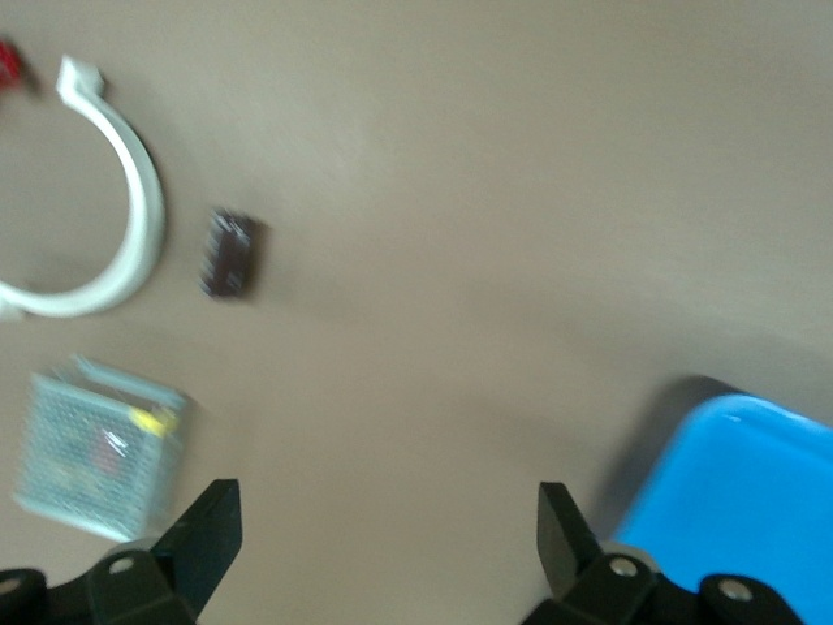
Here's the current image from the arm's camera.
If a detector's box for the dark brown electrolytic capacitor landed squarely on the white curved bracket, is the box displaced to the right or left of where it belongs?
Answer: left
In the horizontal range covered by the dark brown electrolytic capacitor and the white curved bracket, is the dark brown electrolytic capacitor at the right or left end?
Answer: right
